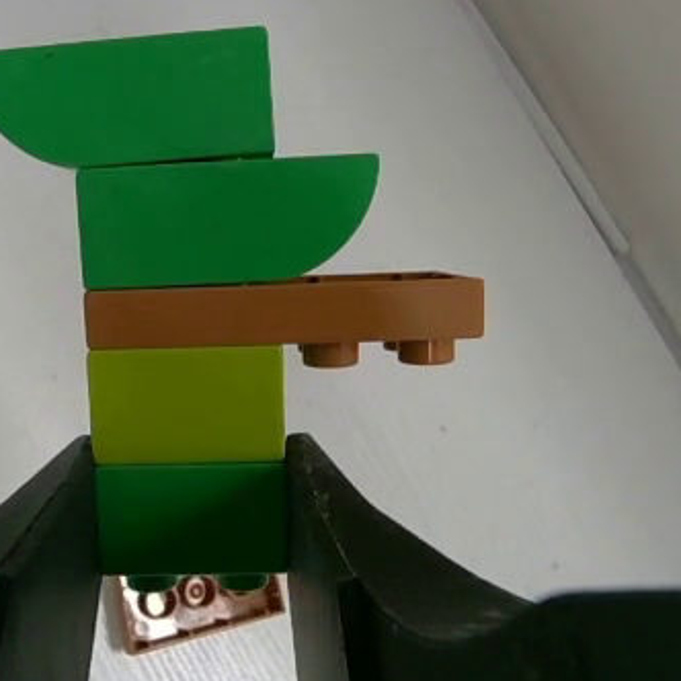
the yellow-green brick end-to-end length: 3.1 cm
estimated width of the yellow-green brick: 1.8 cm
